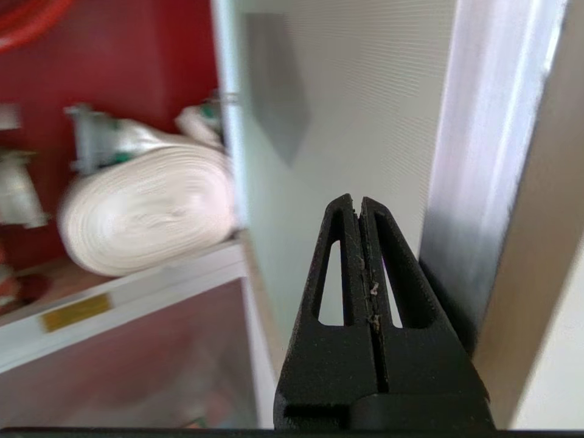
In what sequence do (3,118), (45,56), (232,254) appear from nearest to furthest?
1. (3,118)
2. (45,56)
3. (232,254)

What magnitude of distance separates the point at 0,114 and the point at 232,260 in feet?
1.33

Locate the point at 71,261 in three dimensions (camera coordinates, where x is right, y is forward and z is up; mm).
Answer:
(-391, 737, -75)

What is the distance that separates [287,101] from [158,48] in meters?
0.36

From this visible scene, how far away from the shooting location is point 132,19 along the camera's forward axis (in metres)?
0.66

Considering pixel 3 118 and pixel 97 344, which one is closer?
pixel 3 118

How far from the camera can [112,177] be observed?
63.0 centimetres

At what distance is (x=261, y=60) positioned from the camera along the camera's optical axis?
0.50m

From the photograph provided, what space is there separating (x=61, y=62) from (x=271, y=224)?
0.41 metres

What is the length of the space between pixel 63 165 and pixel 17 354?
297 millimetres

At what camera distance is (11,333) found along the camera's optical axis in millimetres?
593

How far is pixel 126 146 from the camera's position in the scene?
2.082 feet

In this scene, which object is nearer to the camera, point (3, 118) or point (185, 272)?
point (3, 118)

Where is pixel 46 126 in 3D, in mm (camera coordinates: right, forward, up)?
(-383, 652, 146)

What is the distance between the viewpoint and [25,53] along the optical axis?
60.4cm

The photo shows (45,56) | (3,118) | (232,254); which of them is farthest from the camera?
(232,254)

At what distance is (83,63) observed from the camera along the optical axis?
647 millimetres

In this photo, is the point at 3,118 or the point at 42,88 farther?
the point at 42,88

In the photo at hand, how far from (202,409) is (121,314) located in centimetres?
33.5

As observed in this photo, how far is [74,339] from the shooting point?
2.131 ft

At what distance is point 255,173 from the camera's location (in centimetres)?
62.4

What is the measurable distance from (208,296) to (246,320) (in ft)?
0.40

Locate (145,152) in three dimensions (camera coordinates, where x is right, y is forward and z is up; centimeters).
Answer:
(-23.0, 64.8, 10.5)
